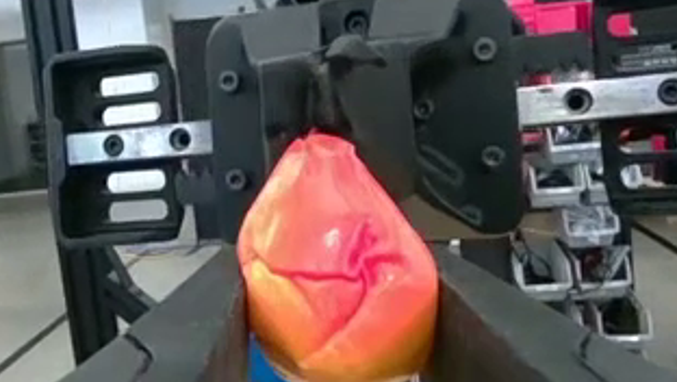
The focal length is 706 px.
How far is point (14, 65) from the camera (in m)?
5.85
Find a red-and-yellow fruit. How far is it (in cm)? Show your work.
Position in the image: (337, 263)
Edges: (263, 187), (406, 381)
Apparent span = sqrt((406 - 263)^2 + (381 - 187)^2) = 241 px
Real span ≈ 3.2 cm
Depth = focal length * real span / apparent span = 706 * 3.2 / 241 = 9.4 cm
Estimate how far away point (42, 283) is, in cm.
460.7
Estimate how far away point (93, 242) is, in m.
0.21
